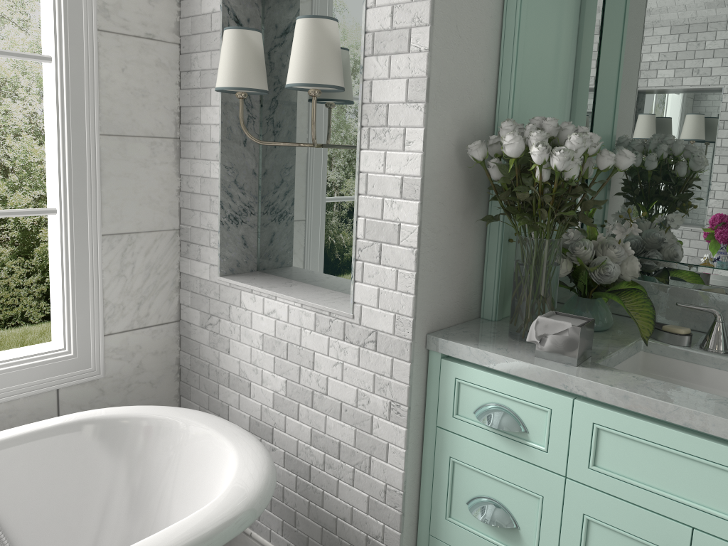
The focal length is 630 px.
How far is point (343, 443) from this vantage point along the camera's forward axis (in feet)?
6.68

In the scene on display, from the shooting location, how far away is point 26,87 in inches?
266

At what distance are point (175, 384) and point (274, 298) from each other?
77 centimetres

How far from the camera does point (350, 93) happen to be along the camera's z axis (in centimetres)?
213

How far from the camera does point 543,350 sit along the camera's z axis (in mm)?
1679

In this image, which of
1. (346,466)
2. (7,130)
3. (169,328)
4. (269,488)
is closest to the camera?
(269,488)

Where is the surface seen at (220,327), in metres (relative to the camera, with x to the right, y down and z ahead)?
(-0.56, 0.31, 2.44)

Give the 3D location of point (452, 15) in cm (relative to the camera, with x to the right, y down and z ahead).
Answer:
(24, -64, 174)

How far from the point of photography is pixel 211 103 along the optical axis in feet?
7.72

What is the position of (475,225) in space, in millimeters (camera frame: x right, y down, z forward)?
(349, -67, 1978)

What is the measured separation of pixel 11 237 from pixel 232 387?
5578 mm

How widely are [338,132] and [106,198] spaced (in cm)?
90

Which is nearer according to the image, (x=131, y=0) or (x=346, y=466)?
(x=346, y=466)

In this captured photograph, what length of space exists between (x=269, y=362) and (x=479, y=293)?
785mm

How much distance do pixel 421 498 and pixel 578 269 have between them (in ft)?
2.80

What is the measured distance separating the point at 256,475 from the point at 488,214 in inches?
41.4

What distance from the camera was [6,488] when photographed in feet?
6.24

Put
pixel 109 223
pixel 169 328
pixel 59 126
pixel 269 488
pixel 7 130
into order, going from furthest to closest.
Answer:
1. pixel 7 130
2. pixel 169 328
3. pixel 109 223
4. pixel 59 126
5. pixel 269 488

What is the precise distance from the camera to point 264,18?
7.83 ft

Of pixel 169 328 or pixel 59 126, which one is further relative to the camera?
pixel 169 328

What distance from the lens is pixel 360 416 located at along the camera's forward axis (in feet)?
6.46

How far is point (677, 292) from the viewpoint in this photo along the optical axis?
6.73 feet

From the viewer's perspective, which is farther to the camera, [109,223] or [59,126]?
[109,223]
